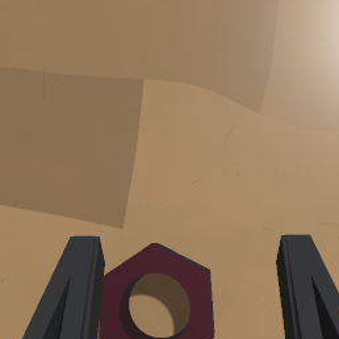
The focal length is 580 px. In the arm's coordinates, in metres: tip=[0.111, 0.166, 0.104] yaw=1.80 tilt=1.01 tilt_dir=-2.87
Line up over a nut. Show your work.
Nut: at (123, 326)
Spot straight below the gripper: (208, 244)
Gap right in the image ≈ -0.029 m
Gap up in the image ≈ -0.027 m
Image right, in the arm's axes = (cos(yaw), sin(yaw)) = (cos(1.80), sin(1.80)) = (-0.227, 0.974)
Image up, in the arm's axes = (-sin(yaw), cos(yaw)) = (-0.974, -0.227)
Move = gap right · image right + gap up · image up = -0.029 · (-0.227, 0.974) + (-0.027) · (-0.974, -0.227) = (0.033, -0.022) m
Target = tip + move = (0.111, 0.166) + (0.033, -0.022) = (0.144, 0.144) m
Distance to move = √(0.033² + (-0.022)²) = 0.040 m
Lined up before the move (within 0.02 m)? 0.040 ≥ 0.02, so no
